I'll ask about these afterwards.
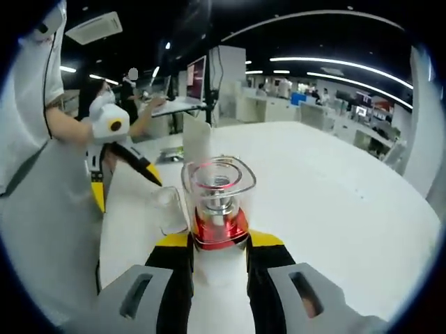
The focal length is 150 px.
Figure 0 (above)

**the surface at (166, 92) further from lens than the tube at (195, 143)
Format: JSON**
{"value": true}

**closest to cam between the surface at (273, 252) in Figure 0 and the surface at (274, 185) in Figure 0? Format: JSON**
{"value": "surface at (273, 252) in Figure 0"}

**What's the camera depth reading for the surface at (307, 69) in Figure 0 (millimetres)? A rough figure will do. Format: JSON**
{"value_mm": 3825}

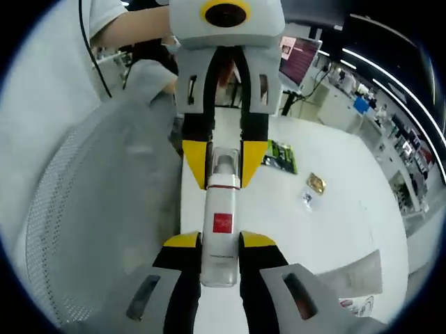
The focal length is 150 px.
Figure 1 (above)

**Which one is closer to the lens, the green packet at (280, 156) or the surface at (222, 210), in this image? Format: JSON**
{"value": "surface at (222, 210)"}

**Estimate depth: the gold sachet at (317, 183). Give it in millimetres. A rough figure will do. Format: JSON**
{"value_mm": 359}

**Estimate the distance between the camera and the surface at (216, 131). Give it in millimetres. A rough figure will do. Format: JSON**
{"value_mm": 436}

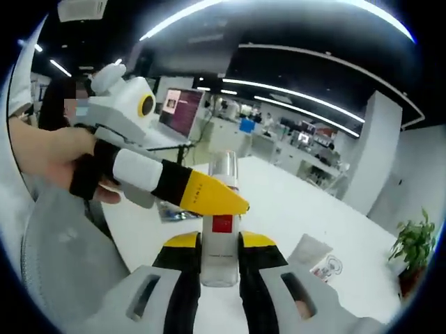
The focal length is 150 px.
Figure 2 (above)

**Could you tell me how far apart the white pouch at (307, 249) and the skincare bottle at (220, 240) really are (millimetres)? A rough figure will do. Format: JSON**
{"value_mm": 170}

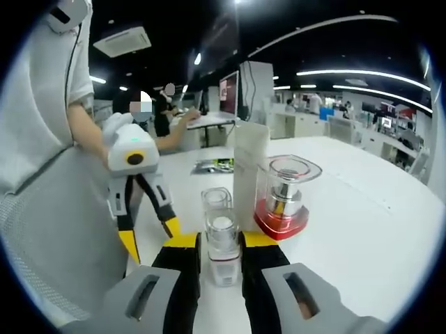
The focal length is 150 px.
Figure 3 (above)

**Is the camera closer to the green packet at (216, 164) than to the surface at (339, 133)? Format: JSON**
{"value": true}

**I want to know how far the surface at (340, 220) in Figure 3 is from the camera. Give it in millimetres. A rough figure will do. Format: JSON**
{"value_mm": 216}

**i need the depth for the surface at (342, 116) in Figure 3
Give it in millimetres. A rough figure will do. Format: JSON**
{"value_mm": 1973}

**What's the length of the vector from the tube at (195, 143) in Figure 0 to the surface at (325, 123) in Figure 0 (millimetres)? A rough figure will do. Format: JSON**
{"value_mm": 2000}

